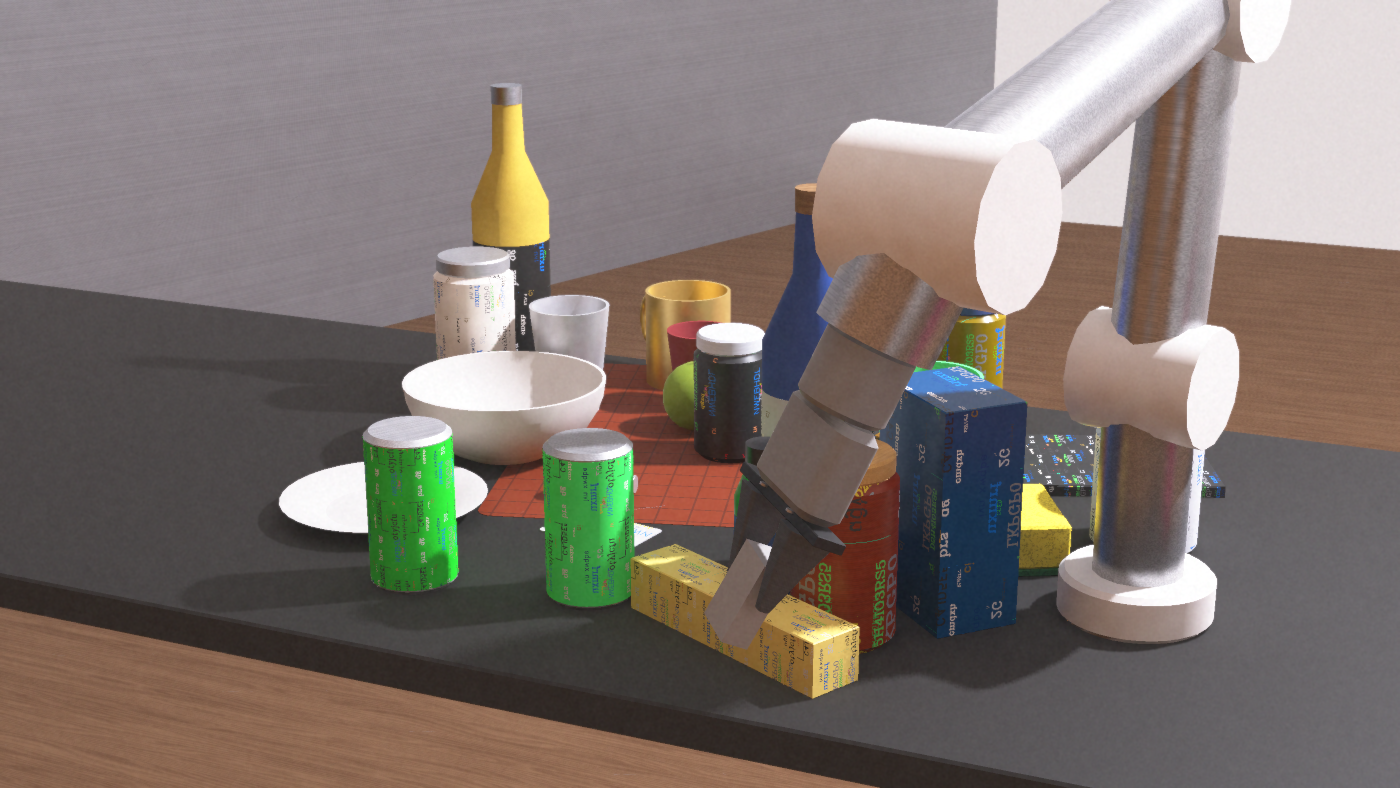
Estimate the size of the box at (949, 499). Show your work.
Real size ≈ 19.5 cm
Opposite edges: (942, 637), (956, 367)
Size in pixels = √((956 − 942)² + (637 − 367)²) = 270 px
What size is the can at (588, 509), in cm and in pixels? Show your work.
Real size ≈ 13.3 cm
Opposite edges: (587, 428), (590, 610)
Size in pixels = √((590 − 587)² + (610 − 428)²) = 182 px
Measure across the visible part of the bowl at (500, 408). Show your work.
Real size ≈ 16.5 cm
Opposite edges: (409, 408), (598, 408)
Size in pixels = 598 − 409 = 189 px
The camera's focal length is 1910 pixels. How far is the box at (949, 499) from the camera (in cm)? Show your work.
Distance from the camera = focal length × real size ÷ size in pixels = 1910 × 19.5 ÷ 270 = 137.9 cm
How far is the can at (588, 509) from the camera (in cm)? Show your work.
Distance from the camera = focal length × real size ÷ size in pixels = 1910 × 13.3 ÷ 182 = 139.6 cm
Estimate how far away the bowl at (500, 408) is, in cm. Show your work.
Distance from the camera = focal length × real size ÷ size in pixels = 1910 × 16.5 ÷ 189 = 166.7 cm
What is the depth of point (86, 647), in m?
3.113
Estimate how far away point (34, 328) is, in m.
2.133
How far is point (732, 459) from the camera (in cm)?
169.7
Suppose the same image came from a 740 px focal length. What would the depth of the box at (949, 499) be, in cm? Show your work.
Distance from the camera = focal length × real size ÷ size in pixels = 740 × 19.5 ÷ 270 = 53.4 cm
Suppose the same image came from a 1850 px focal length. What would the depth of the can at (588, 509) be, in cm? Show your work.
Distance from the camera = focal length × real size ÷ size in pixels = 1850 × 13.3 ÷ 182 = 135.2 cm
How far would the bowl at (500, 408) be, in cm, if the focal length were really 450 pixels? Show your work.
Distance from the camera = focal length × real size ÷ size in pixels = 450 × 16.5 ÷ 189 = 39.3 cm
